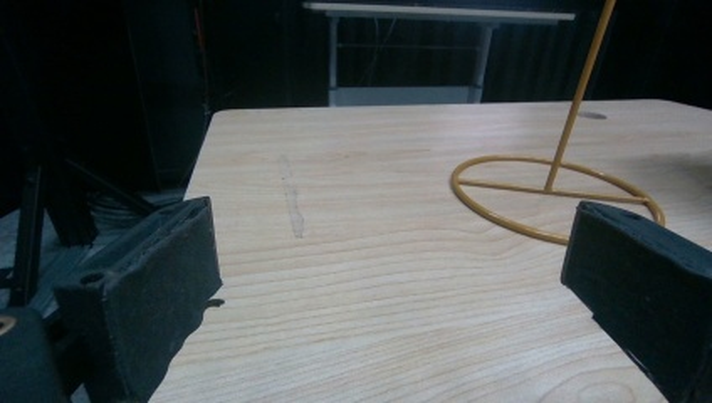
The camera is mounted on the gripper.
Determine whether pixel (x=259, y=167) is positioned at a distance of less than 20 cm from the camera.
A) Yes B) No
B
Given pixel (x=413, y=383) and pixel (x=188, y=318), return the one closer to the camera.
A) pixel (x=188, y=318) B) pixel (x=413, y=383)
A
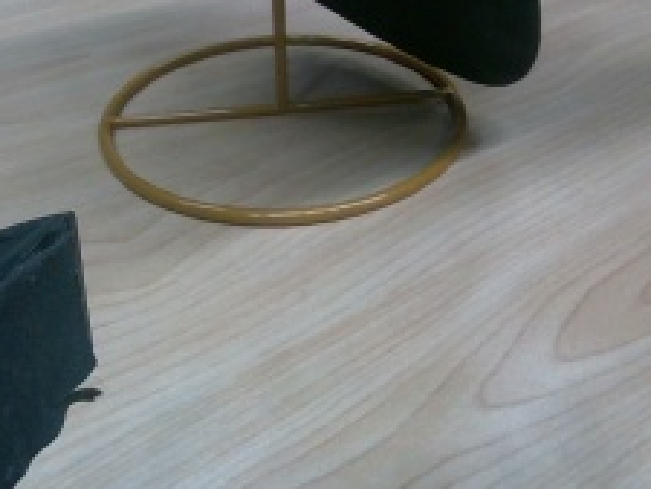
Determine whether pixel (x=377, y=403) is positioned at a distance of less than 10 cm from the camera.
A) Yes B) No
B
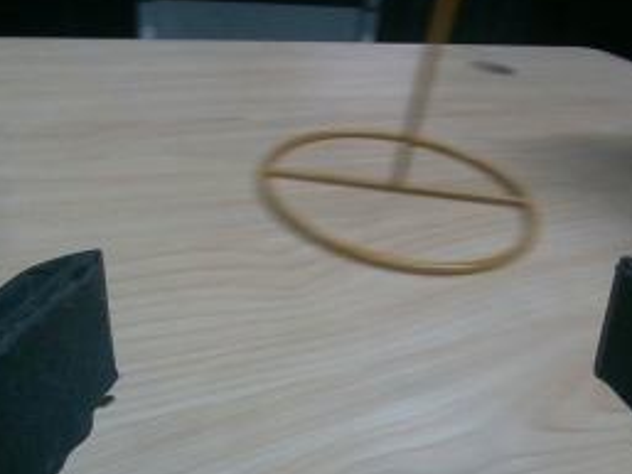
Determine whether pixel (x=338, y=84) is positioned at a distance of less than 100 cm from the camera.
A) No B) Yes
B
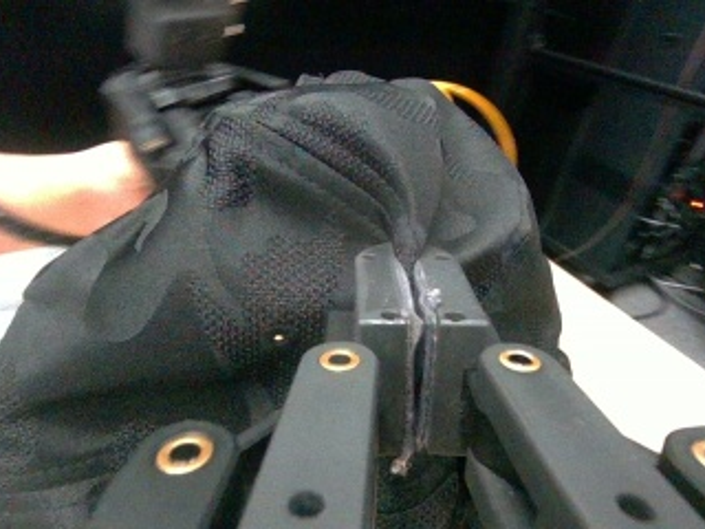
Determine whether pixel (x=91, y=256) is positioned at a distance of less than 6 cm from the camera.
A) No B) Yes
A
